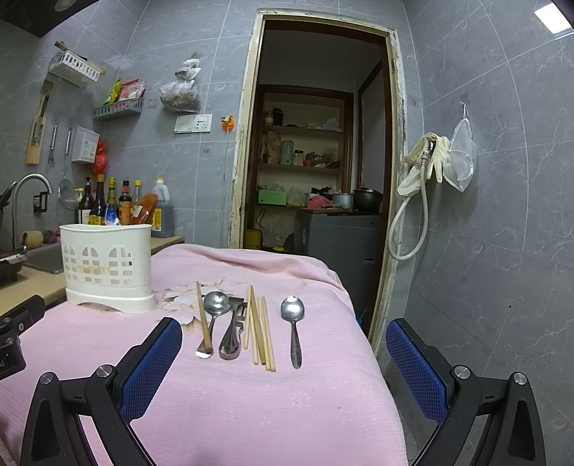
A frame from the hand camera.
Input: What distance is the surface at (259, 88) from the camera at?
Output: ~2.08m
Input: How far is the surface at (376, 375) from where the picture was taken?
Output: ~0.22m
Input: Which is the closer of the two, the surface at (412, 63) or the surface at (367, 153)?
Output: the surface at (412, 63)
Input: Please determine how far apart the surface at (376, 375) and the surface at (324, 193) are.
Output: ~2.07m
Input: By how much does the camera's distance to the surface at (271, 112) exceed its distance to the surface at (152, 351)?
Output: ~2.08m
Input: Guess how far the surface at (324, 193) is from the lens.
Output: ~2.21m
